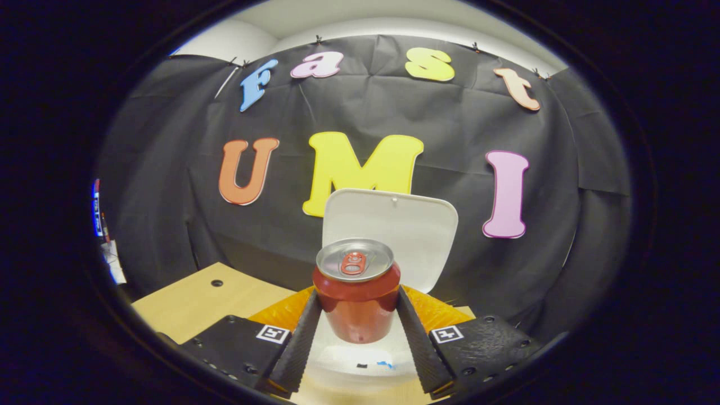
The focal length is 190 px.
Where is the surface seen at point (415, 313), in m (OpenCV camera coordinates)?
(0.033, 0.072, 0.090)

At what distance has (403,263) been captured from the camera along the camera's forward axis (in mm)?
259

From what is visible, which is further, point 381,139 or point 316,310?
point 381,139

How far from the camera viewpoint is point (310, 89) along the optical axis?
0.521 metres

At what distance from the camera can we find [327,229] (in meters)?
0.263

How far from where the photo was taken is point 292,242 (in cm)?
57.4

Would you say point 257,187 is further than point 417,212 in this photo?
Yes

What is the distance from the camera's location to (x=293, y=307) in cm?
9.7

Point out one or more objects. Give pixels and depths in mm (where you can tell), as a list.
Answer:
- table (208,298)
- raised lid (394,231): 249 mm

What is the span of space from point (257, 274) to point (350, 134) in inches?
27.97

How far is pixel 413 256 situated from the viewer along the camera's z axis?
0.252 metres

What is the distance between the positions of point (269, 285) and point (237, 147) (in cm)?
66.6

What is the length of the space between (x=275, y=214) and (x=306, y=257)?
0.661ft

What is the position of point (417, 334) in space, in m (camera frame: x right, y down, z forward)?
(0.029, 0.073, 0.067)

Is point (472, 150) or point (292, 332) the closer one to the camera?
point (292, 332)

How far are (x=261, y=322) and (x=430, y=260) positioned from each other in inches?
9.41

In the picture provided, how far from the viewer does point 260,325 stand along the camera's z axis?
61mm

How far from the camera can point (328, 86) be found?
1.679ft
